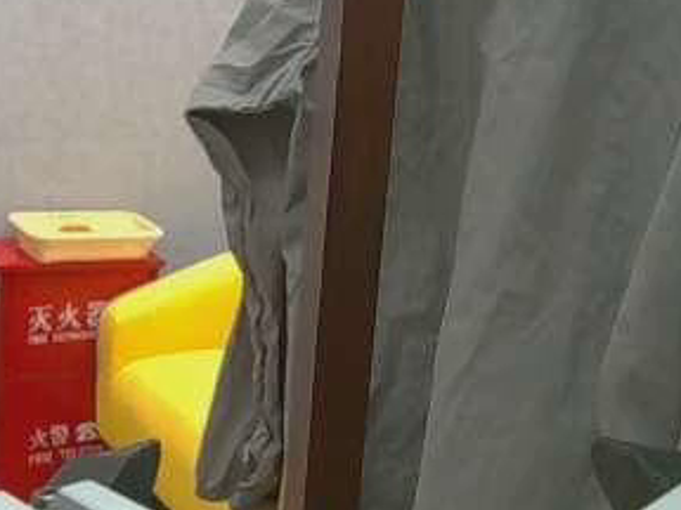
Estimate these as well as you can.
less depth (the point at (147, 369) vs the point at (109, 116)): The point at (147, 369)
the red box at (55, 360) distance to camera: 6.2 feet
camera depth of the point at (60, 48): 6.6 feet
